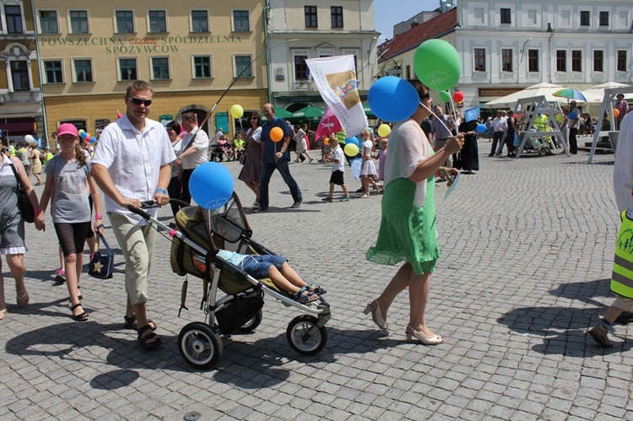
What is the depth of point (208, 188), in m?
3.584
